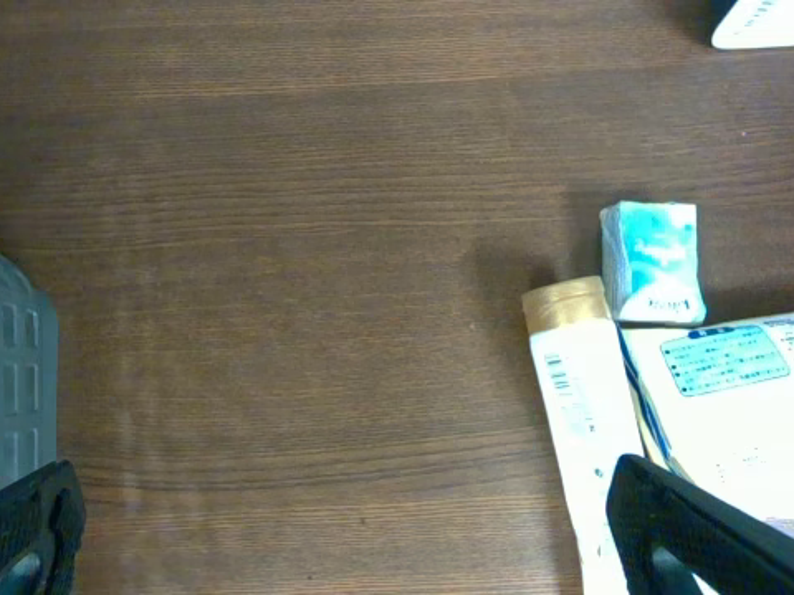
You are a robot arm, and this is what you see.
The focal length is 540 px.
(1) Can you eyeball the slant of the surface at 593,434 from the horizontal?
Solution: 47 degrees.
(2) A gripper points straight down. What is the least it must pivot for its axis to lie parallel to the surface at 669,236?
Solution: 79 degrees.
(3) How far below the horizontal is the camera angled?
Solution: 81 degrees.
